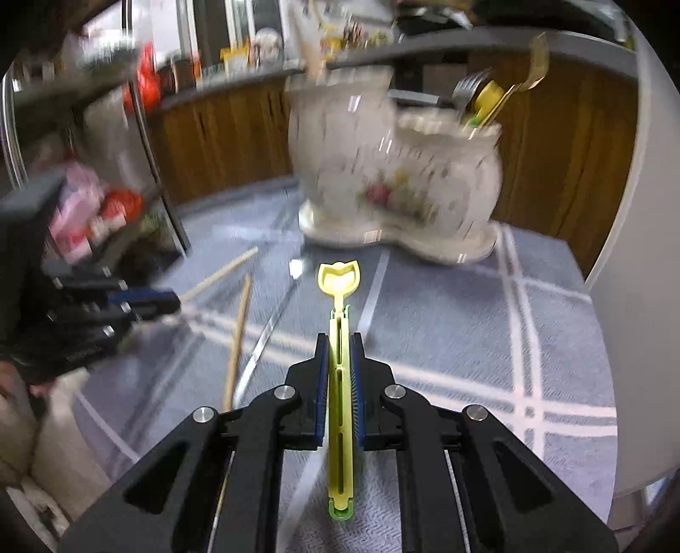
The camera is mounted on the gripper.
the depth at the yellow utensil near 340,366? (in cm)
11.3 cm from the camera.
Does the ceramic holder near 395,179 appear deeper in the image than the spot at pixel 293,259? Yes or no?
No
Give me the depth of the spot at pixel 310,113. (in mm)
About 159 mm from the camera.
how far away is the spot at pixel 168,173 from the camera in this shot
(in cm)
Somewhere near 126.8 cm.
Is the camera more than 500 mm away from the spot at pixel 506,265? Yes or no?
No
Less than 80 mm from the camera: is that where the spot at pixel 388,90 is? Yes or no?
No
